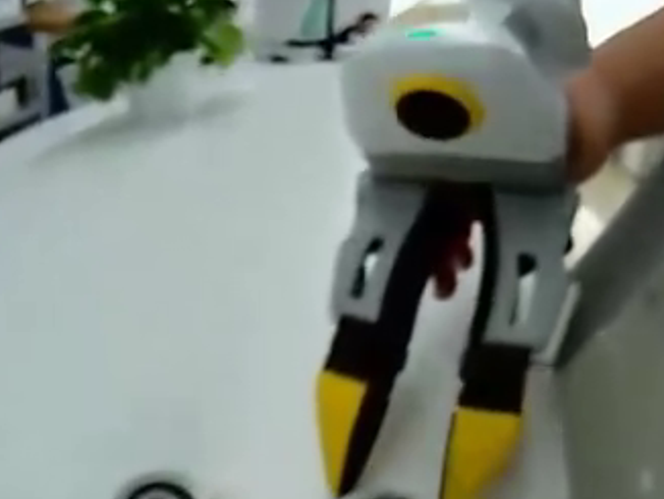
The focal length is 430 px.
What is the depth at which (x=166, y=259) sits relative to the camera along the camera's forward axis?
30.4cm

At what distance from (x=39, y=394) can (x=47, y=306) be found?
0.09m

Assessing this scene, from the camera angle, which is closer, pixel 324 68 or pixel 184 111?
pixel 184 111

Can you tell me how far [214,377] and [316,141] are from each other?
420 mm

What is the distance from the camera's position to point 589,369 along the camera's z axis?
223mm

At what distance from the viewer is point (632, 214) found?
221 millimetres

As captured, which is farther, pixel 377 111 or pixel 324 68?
pixel 324 68

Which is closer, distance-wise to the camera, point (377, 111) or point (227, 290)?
point (377, 111)

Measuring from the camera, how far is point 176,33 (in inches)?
25.26

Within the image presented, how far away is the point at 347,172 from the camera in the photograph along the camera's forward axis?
45.9cm

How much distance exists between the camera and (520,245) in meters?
0.14

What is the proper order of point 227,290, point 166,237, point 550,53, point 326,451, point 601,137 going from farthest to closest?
point 166,237, point 227,290, point 601,137, point 326,451, point 550,53

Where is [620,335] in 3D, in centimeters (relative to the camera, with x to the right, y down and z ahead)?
(17.2, 4.4, 21.4)

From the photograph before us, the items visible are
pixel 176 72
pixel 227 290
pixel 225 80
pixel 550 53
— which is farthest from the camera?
pixel 225 80

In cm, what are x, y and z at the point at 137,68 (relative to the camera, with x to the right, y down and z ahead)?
(-33.4, -32.6, 65.0)

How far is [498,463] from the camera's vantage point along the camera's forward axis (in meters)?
0.12

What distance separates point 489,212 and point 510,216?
14 mm

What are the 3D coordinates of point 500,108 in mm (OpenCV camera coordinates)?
(48, -44, 118)

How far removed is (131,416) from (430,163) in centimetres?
17.3

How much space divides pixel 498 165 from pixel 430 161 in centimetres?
2.4

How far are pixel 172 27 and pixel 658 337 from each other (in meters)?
0.77

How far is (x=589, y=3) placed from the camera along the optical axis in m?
3.60

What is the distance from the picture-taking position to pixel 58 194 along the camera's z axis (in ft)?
1.49
